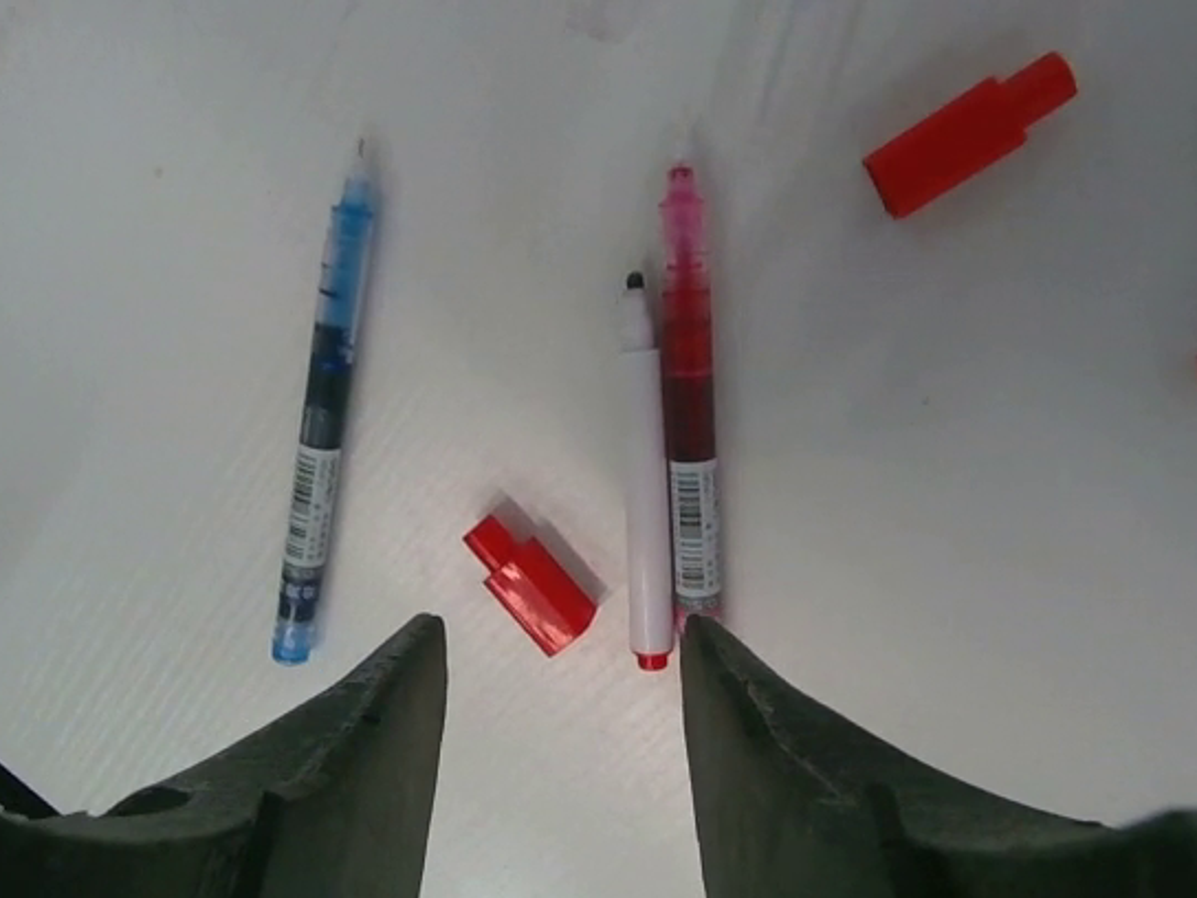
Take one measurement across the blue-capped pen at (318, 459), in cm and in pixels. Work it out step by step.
Real size ≈ 12.2 cm
Endpoints: (291, 662), (361, 141)
Size in the image = √((361 - 291)² + (662 - 141)²) = 526 px
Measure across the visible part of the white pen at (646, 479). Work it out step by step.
Real size ≈ 8.6 cm
Endpoints: (640, 273), (653, 669)
Size in the image = √((653 - 640)² + (669 - 273)²) = 396 px
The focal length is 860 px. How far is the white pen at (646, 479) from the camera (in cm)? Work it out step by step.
Distance = focal length × real size / size in the image = 860 × 8.6 / 396 = 18.7 cm
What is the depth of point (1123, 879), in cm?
3.8
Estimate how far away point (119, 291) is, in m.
0.201
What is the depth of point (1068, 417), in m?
0.167
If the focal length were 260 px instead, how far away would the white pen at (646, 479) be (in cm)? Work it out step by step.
Distance = focal length × real size / size in the image = 260 × 8.6 / 396 = 5.6 cm
